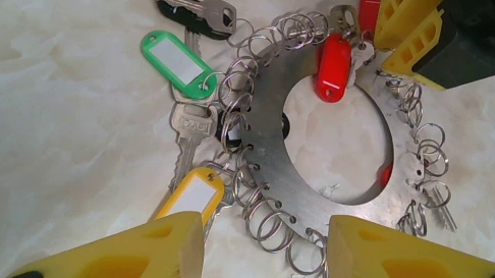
Q1. If you index the photo as a matrix with rows counted from the top, does the red tag at (336, 53) sit in a later row than the yellow tag at (201, 190)?
A1. No

Q2. In an image editor, if I drag the gripper horizontally until it overlaps the red tag at (336, 53), which direction, left or right, do I drag?
A2. Right

Q3. If the items were numbered upward starting from the bottom of the picture, which of the yellow tag at (201, 190) or the red tag at (336, 53) gets the larger number?
A3. The red tag

Q4. To remove the red tag at (336, 53) from the shot by discarding one half, right or left, which half goes?
A4. Right

